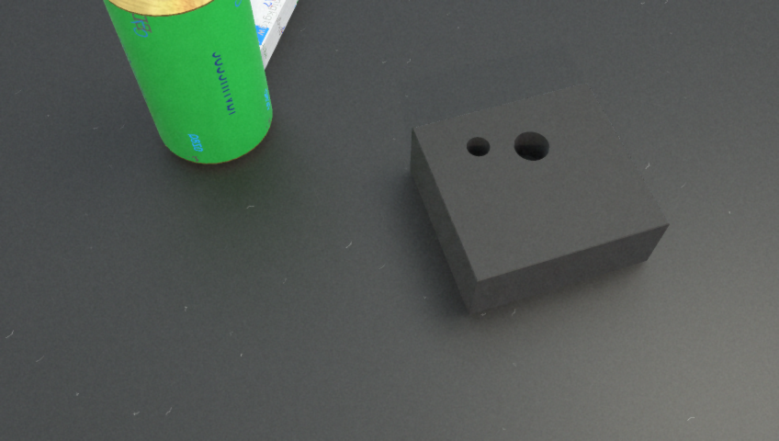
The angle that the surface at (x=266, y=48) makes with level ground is 89°.
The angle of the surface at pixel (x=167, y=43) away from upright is 0°.
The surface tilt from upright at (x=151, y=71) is 0°.
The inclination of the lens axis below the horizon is 60°.
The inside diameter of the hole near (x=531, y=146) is 18 millimetres.
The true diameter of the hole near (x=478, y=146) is 12 millimetres.
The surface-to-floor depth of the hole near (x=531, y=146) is 21 millimetres.
